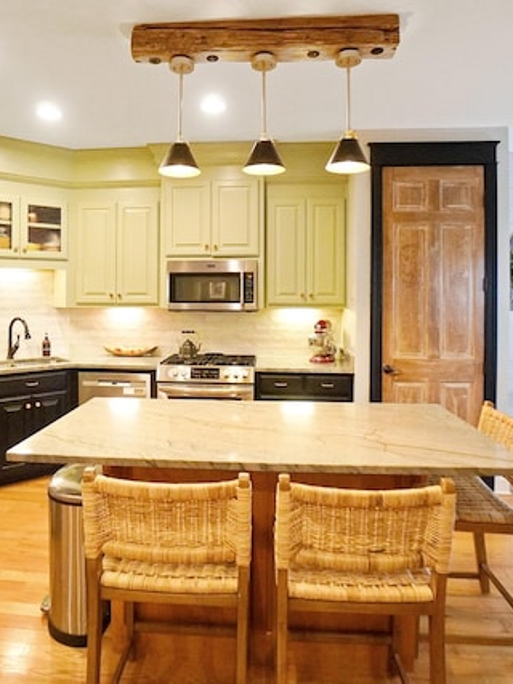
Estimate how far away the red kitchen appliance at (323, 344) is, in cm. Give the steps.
Endpoints: (321, 318), (323, 363)
Real span ~ 38.7 cm
Apparent span = sqrt((323 - 321)**2 + (363 - 318)**2) = 45 px
Focal length ~ 540 px
Distance from the camera = focal length * real span / apparent span = 540 * 38.7 / 45 = 464.4 cm
